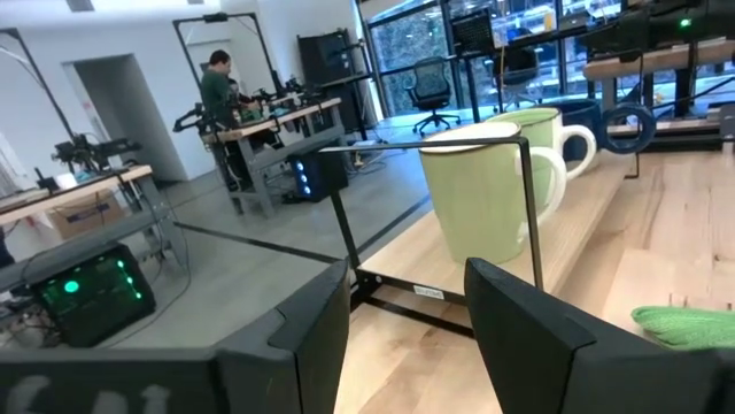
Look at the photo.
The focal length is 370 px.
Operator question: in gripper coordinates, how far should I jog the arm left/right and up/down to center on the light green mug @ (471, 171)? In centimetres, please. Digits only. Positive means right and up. +7.4, -2.1
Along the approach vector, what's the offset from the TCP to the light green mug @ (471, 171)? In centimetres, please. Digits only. 21.2
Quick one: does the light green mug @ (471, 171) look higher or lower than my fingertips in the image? higher
